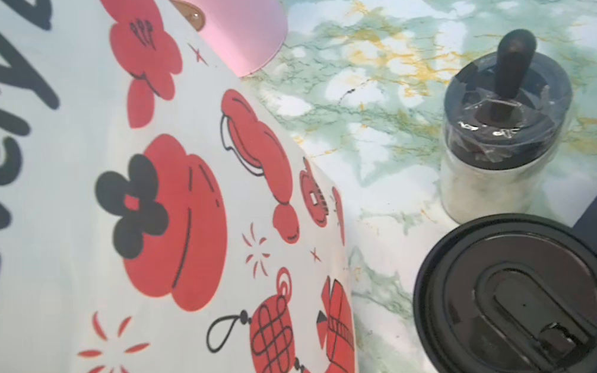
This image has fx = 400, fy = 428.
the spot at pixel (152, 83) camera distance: 139 millimetres
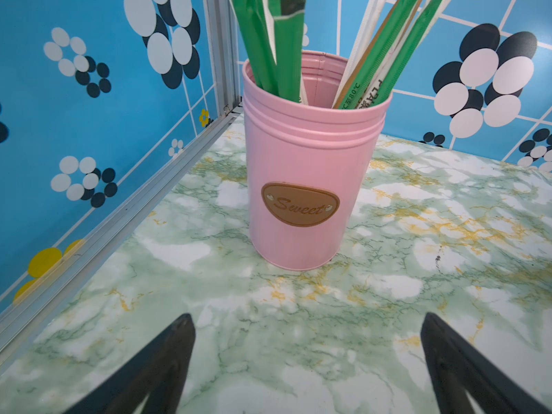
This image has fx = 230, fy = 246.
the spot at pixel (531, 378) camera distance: 170 millimetres
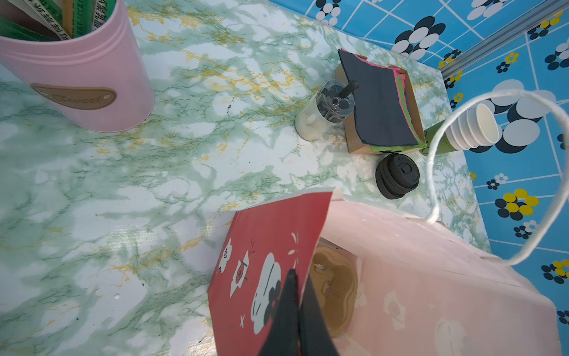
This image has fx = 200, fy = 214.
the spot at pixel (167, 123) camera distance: 303 millimetres
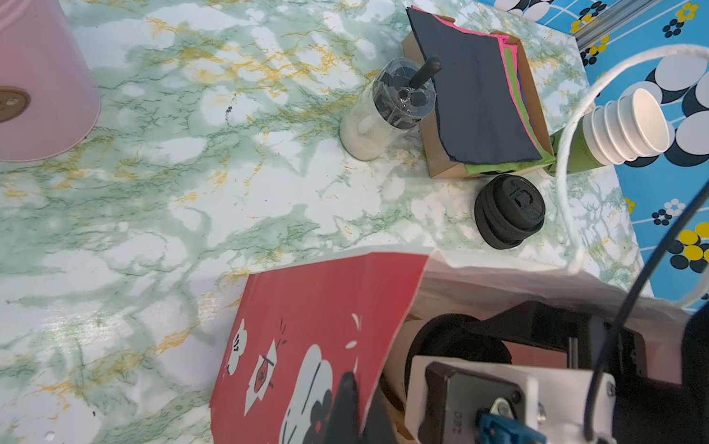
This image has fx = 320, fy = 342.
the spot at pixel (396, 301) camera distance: 88 millimetres
